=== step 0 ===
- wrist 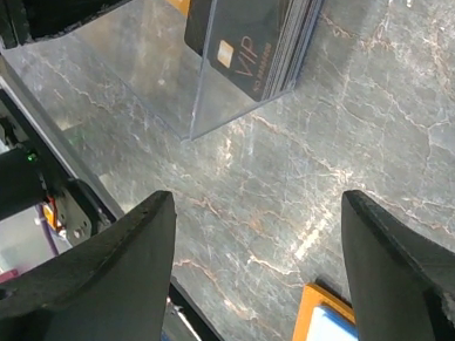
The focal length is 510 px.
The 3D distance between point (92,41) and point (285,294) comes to 0.221 m.
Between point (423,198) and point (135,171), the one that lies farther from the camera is point (135,171).
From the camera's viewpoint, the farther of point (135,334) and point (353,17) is point (353,17).
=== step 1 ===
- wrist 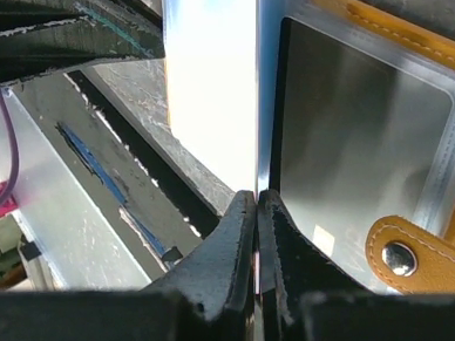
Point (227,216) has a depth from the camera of 0.120 m.
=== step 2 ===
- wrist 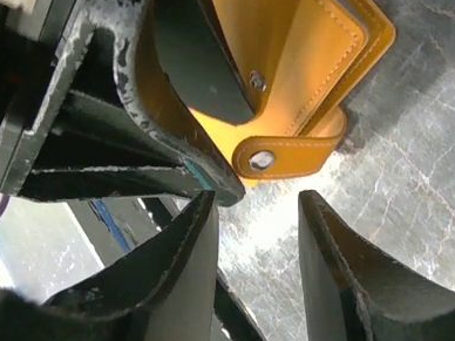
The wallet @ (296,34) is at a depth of 0.181 m.
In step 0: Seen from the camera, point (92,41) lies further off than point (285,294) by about 0.058 m.
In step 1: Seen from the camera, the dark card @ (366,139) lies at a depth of 0.142 m.
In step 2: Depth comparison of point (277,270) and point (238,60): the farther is point (277,270).
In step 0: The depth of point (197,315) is 0.424 m.
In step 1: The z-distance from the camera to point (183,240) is 0.316 m.
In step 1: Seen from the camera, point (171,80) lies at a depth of 0.210 m.
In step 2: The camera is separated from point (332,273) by 0.085 m.
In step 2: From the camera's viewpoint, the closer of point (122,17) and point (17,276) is point (122,17).
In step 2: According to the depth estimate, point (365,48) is 0.168 m from the camera.
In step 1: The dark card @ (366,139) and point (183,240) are 0.193 m apart.
